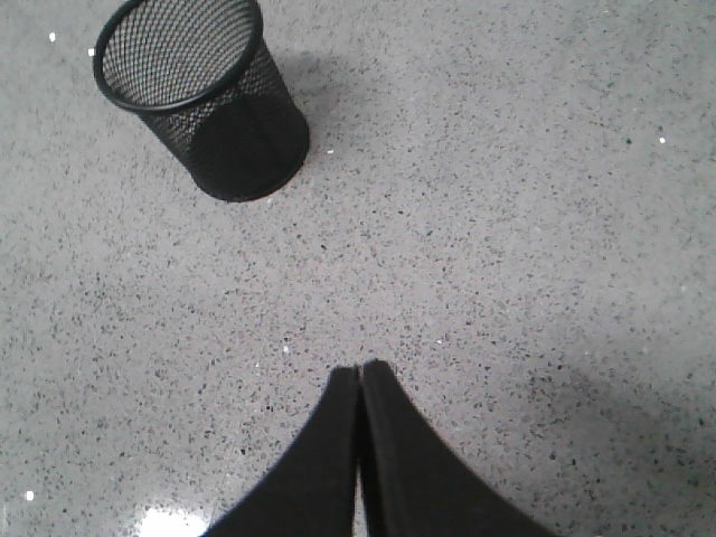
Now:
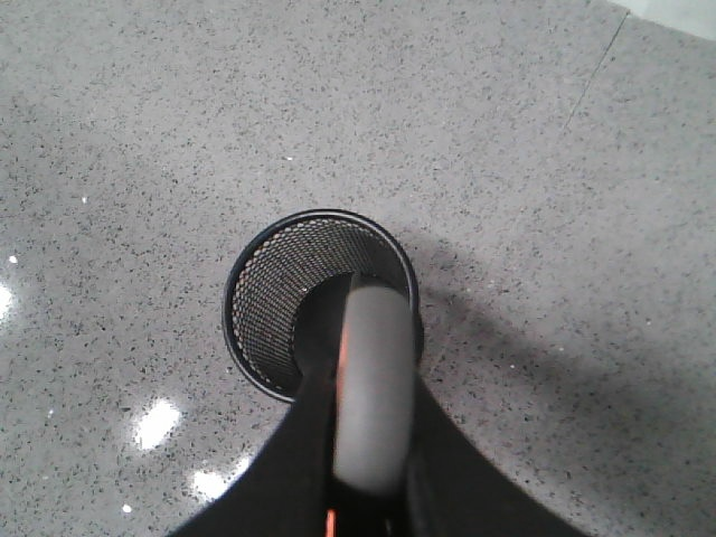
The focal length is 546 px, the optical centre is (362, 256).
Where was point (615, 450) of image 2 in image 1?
[486, 145]
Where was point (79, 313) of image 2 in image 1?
out of view
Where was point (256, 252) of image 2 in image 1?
[115, 26]
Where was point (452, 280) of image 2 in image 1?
[320, 77]
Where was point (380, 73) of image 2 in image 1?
out of view
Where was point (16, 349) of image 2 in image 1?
out of view
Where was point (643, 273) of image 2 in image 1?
[472, 19]
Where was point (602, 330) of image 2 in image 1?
[451, 68]
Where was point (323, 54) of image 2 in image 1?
out of view
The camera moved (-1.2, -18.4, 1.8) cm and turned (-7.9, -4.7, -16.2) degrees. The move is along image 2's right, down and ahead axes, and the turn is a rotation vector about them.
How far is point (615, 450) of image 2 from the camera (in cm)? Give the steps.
In image 1: (486, 145)
Lens distortion: small
With the camera's turn undone = (486, 145) rotated by (7.9, 4.7, 16.2) degrees = (578, 110)
Parallax in y = 110 - 450 = -340 px
Pixels from centre = 110 - 256 = -146 px
Depth = (focal length * move down - pixels from centre * move ahead) / parallax = (546 * (-18.4) - (-146) * 1.8) / (-340) = (-10046.4 - (-262.8)) / (-340) = -9783.6 / (-340) = 28.8 cm
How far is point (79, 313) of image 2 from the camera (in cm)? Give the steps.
In image 1: out of view, so can't triangulate
Depth by eye ~ 36.4 cm
